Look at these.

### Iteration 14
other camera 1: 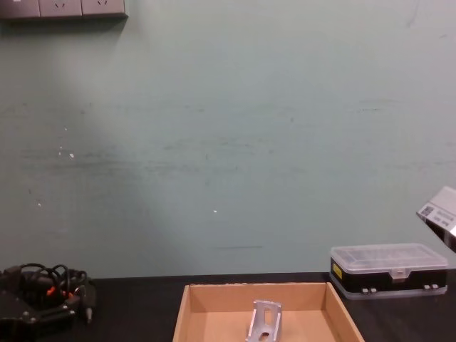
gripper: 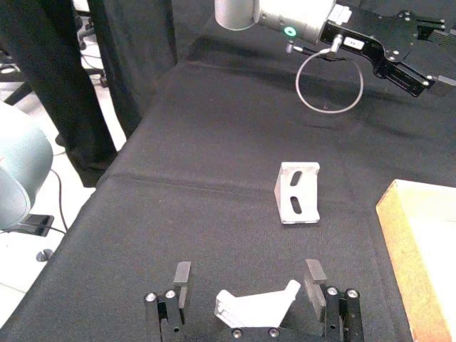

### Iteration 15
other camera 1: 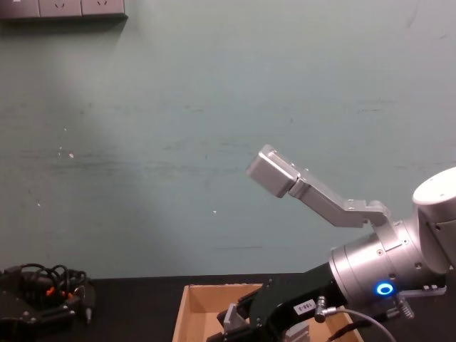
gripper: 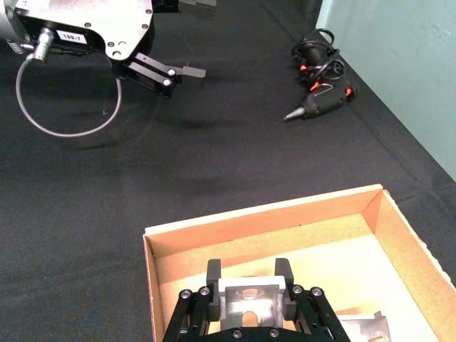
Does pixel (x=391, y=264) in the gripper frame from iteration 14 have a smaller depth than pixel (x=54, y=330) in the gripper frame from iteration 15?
no
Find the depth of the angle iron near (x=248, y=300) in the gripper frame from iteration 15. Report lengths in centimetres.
14.5 cm
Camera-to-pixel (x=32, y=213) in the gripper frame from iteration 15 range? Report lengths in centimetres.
23.7 cm
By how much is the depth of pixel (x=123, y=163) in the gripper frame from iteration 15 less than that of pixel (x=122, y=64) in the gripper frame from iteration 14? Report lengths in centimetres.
64.4 cm
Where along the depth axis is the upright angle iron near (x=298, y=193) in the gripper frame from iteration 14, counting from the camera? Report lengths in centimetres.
27.1 cm
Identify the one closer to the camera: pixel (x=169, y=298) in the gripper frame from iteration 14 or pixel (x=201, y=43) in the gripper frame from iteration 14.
pixel (x=169, y=298) in the gripper frame from iteration 14
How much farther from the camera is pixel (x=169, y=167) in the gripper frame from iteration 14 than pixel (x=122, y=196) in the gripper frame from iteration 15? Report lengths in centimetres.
4.1 cm
